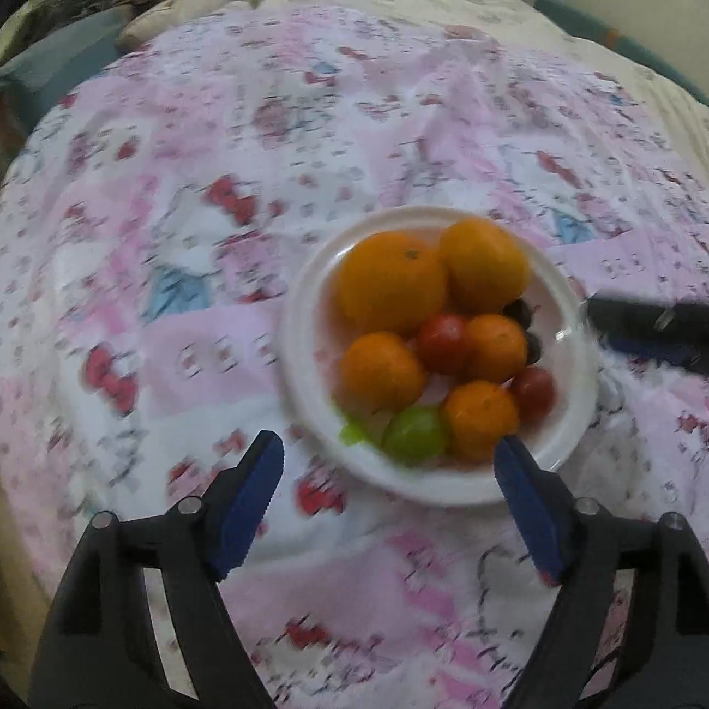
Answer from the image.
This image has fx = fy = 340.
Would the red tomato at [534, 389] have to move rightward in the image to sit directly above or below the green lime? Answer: No
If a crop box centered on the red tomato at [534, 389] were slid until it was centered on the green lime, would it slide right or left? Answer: Left
